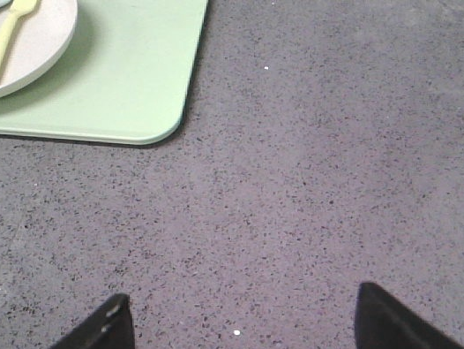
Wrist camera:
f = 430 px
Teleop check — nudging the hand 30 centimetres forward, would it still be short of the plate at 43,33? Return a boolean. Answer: true
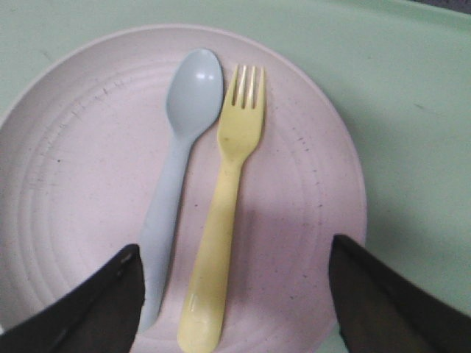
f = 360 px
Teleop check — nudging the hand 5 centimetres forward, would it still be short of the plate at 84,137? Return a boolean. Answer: true
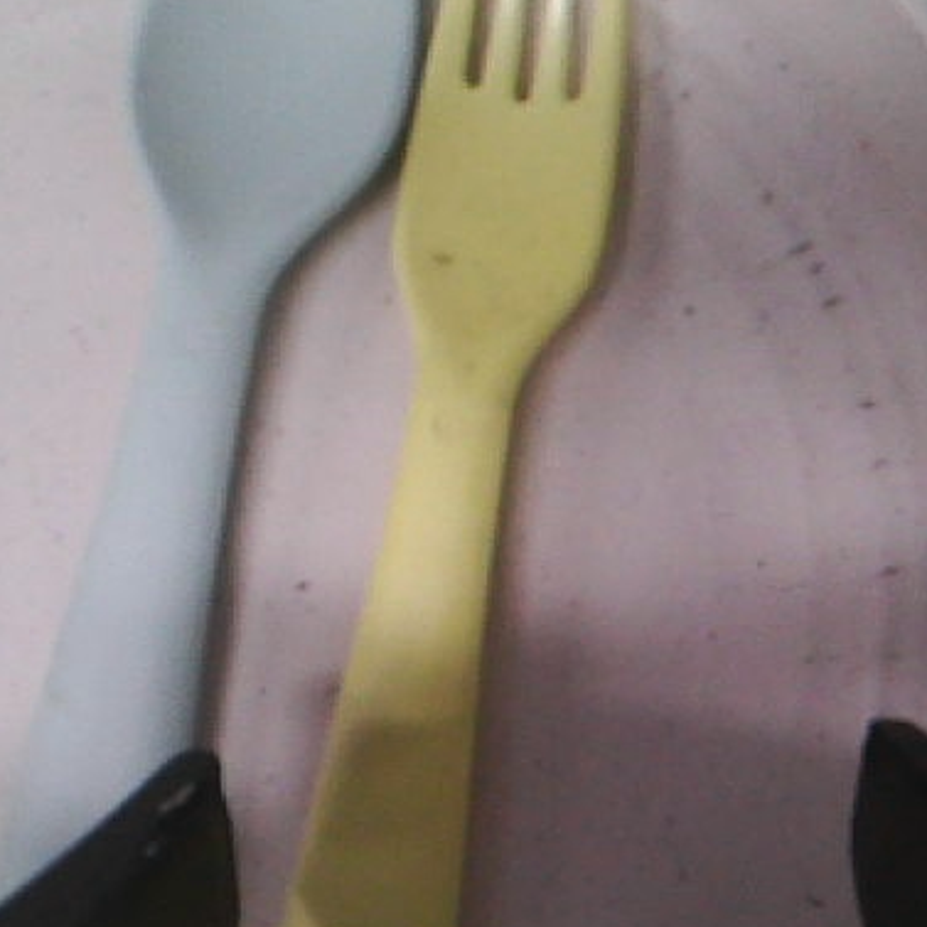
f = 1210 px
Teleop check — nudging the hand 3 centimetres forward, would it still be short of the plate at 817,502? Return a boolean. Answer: true
